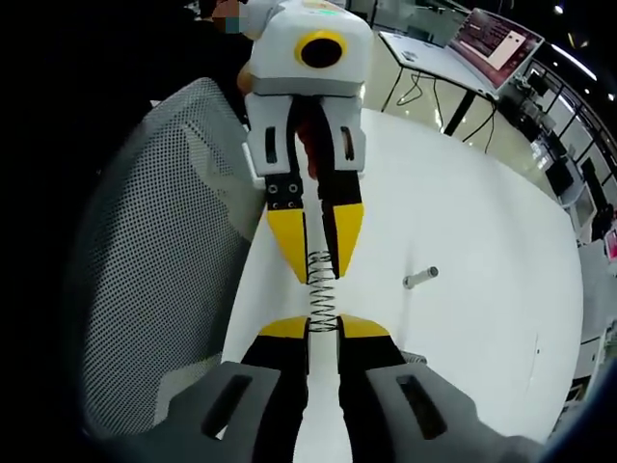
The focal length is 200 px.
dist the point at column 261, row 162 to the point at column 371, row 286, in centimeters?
18.2 centimeters.
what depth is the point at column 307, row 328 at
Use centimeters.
9.7 centimeters.
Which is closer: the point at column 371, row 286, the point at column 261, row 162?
The point at column 261, row 162.
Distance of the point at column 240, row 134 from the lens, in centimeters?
22.3 centimeters.
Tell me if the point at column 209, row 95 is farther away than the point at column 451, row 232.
No.
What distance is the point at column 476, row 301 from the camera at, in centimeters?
21.8 centimeters.
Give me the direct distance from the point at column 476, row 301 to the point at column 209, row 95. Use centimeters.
42.9 centimeters.
